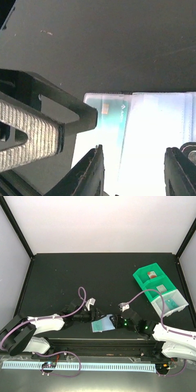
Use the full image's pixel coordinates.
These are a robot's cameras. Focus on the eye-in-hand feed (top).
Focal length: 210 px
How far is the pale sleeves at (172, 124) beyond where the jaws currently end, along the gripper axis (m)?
0.07
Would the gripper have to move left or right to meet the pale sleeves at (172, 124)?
right
